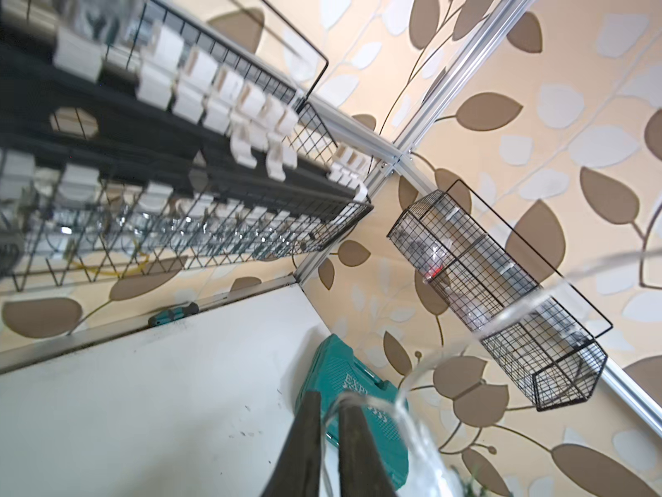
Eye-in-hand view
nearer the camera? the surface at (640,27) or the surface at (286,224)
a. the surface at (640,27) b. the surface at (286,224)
b.
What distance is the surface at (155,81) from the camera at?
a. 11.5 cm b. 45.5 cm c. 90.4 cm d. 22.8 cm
a.
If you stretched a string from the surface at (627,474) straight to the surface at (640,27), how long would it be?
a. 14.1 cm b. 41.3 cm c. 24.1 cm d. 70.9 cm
d.
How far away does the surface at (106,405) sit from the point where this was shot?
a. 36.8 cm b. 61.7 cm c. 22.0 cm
a.
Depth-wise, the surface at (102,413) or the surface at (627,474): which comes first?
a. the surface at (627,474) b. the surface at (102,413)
b.
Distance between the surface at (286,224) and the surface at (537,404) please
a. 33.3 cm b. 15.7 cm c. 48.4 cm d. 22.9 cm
c.
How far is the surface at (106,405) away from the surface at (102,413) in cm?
1.1 cm
